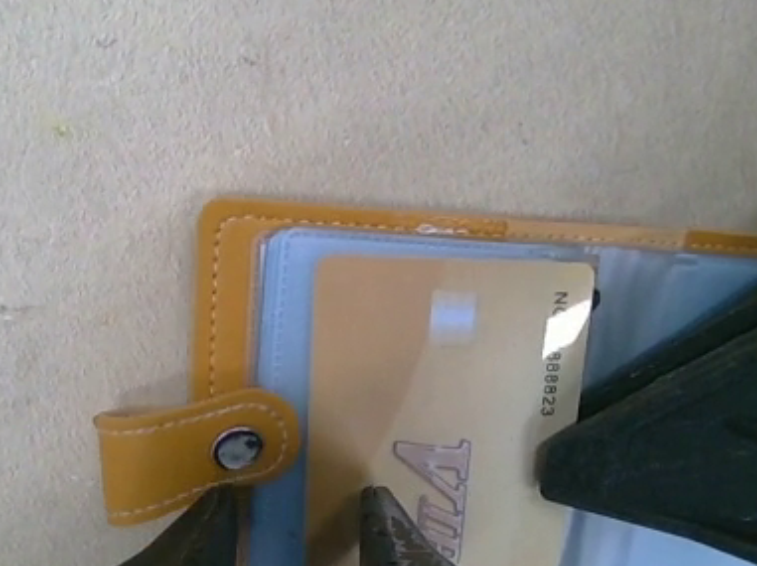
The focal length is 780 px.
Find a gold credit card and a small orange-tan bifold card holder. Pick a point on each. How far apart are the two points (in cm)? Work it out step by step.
Gold credit card: pixel (446, 360), depth ≈ 14.8 cm
Small orange-tan bifold card holder: pixel (402, 350), depth ≈ 14.7 cm
Gap across the image ≈ 0.9 cm
Depth gap = 14.8 − 14.7 = 0.1 cm
Total distance = √(gap across the image² + depth gap²) = √(0.9² + 0.1²) = 0.9 cm
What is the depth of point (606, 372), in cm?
16.2
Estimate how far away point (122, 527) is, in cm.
14.4
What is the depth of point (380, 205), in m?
0.149
